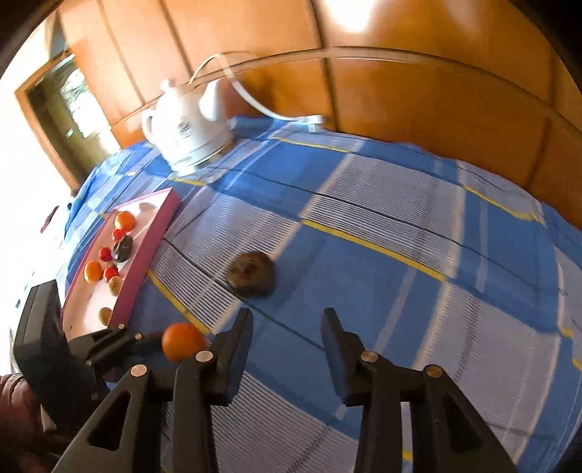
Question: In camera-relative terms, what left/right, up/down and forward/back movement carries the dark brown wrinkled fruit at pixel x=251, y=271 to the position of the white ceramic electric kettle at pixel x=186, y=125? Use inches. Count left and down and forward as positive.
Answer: [5.6, -9.4, 4.7]

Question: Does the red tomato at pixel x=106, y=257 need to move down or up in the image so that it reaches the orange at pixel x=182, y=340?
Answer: down

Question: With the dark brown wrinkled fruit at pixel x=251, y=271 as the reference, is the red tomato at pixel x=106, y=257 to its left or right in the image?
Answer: left

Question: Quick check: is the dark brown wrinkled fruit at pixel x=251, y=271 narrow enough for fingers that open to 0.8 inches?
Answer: No.

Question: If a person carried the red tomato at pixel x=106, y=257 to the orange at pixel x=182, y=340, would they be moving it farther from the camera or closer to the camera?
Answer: closer

